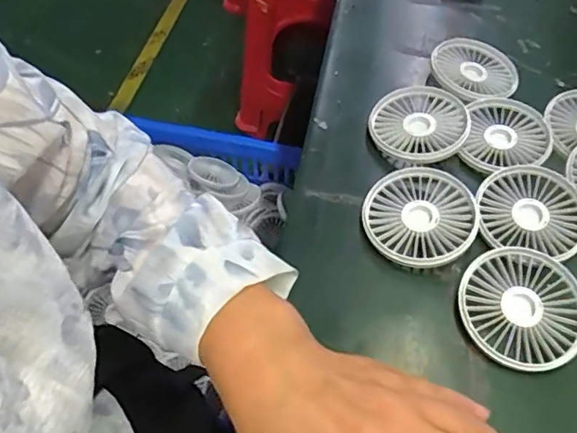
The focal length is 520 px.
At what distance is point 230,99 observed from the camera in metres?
1.572

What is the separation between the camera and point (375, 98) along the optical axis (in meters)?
0.485

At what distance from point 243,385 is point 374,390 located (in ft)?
0.220

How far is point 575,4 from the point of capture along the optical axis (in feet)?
1.876

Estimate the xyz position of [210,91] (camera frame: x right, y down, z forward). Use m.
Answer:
(-0.231, -0.377, 1.611)

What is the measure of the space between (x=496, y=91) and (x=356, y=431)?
0.356 meters

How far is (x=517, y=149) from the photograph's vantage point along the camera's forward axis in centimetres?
44.0

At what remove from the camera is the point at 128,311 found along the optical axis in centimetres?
33.2

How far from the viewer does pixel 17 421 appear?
0.253 meters

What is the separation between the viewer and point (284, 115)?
126.2 cm

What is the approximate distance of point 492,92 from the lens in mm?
479

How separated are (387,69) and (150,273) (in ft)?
1.052

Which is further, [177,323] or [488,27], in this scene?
[488,27]

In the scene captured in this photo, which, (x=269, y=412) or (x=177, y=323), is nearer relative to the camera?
(x=269, y=412)

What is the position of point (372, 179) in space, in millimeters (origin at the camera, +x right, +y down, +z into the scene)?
(71, -31, 435)

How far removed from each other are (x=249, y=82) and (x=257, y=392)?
110.3cm

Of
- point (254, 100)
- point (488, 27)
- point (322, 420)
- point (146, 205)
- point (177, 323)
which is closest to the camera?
point (322, 420)

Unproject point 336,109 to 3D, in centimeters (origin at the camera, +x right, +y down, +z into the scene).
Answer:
(4.5, -9.9, 47.9)

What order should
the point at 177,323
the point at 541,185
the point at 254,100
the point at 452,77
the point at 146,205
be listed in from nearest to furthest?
the point at 177,323 → the point at 146,205 → the point at 541,185 → the point at 452,77 → the point at 254,100

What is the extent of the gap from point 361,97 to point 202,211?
21.7cm

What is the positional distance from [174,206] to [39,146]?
94mm

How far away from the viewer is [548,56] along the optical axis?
20.61 inches

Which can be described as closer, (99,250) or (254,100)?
(99,250)
